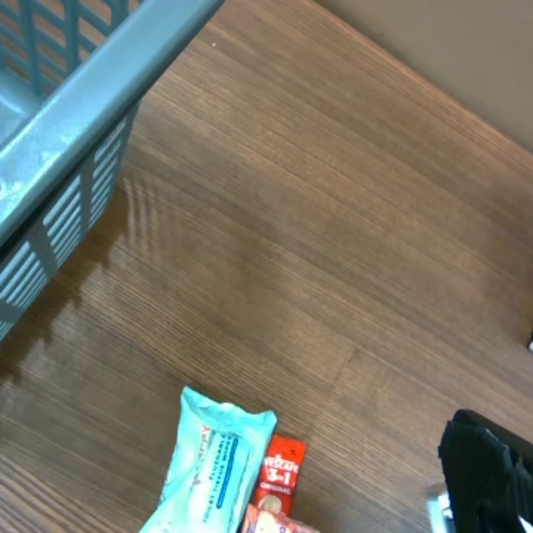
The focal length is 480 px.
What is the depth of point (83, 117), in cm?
14.0
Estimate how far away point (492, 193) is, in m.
0.474
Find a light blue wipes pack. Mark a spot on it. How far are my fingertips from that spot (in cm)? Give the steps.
Where the fingertips would meet: at (202, 438), depth ≈ 9.5 cm
Light blue wipes pack: at (224, 436), depth ≈ 37.0 cm
Forward = object depth - fingertip depth = 37.0 - 9.5 = 27.5 cm
Right of the fingertips ≈ 1.4 cm
Down from the fingertips ≈ 9.6 cm
Straight-line distance = √(forward² + right² + down²) = √(27.5² + 1.4² + 9.6²) = 29.2 cm
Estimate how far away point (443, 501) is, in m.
0.399
